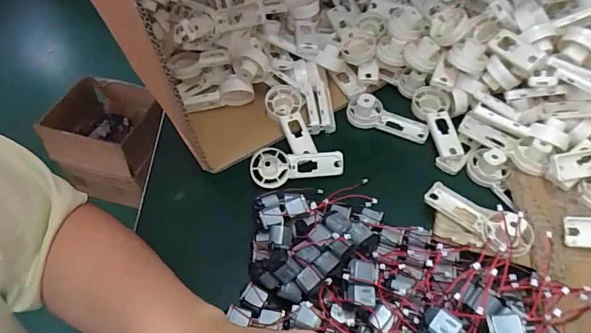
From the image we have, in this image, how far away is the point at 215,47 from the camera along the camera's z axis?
494 mm

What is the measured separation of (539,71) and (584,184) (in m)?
0.11

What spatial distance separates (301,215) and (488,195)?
192mm

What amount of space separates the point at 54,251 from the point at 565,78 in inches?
18.43

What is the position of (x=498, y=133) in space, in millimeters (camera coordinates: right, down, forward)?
(209, -34, 428)

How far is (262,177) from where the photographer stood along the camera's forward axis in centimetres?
41.8

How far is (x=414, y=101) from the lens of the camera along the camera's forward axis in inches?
18.59

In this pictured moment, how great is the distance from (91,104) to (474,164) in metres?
1.11

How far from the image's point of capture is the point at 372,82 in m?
0.48

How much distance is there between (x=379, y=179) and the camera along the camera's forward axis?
0.43 m

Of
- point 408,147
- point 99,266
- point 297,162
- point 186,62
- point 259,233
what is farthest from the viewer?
point 186,62

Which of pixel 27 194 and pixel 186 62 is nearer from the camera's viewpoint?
pixel 27 194

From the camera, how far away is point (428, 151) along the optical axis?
446mm

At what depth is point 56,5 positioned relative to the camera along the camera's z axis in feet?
7.13

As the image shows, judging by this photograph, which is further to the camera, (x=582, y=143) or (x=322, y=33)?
(x=322, y=33)

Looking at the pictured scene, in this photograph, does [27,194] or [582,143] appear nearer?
[27,194]

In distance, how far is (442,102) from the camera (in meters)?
0.47

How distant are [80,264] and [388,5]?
17.57 inches

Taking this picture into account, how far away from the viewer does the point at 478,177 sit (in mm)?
419

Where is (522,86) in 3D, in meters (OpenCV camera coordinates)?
(0.235, -0.083, 0.430)

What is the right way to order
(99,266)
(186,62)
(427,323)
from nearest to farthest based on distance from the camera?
(427,323) → (99,266) → (186,62)

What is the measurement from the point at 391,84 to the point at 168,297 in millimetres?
356

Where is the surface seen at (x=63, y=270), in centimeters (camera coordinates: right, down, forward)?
(-17.3, 7.8, 31.0)
